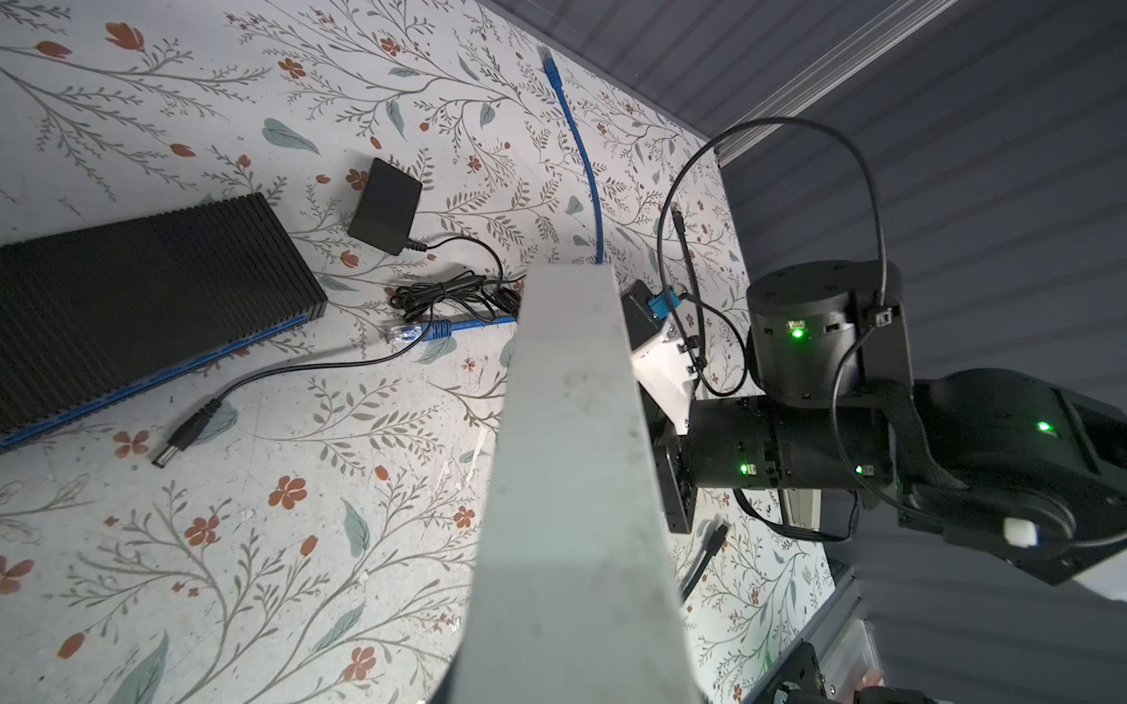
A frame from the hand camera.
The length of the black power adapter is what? ~5.3 cm
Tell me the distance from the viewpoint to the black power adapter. ~26.2 cm
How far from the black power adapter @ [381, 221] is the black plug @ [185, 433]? ~15.1 cm
